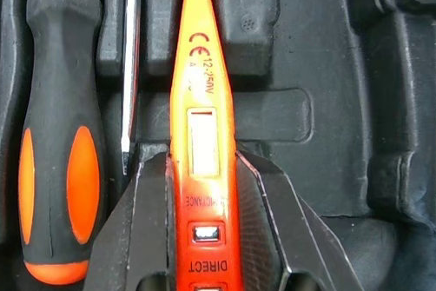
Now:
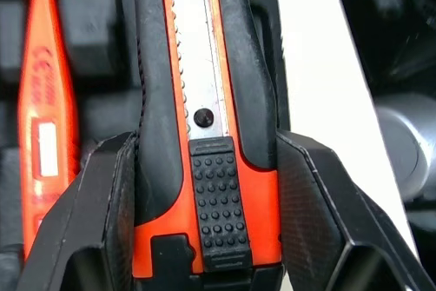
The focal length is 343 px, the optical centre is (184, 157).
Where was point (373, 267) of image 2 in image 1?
on the gripper
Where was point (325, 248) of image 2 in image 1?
on the gripper
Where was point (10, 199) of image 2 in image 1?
hidden
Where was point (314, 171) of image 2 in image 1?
on the gripper
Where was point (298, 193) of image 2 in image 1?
on the gripper
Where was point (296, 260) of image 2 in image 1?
on the gripper
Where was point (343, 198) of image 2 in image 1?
on the gripper
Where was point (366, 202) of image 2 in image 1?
on the gripper
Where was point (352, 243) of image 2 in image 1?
on the gripper
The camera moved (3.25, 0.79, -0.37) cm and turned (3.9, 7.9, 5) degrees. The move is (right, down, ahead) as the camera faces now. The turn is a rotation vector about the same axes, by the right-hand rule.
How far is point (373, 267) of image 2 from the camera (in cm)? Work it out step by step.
Match in image 1: it moves with the camera, so can't triangulate
Depth ~ 6.0 cm
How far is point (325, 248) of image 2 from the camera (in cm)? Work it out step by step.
Match in image 1: it moves with the camera, so can't triangulate
Depth ~ 6.5 cm
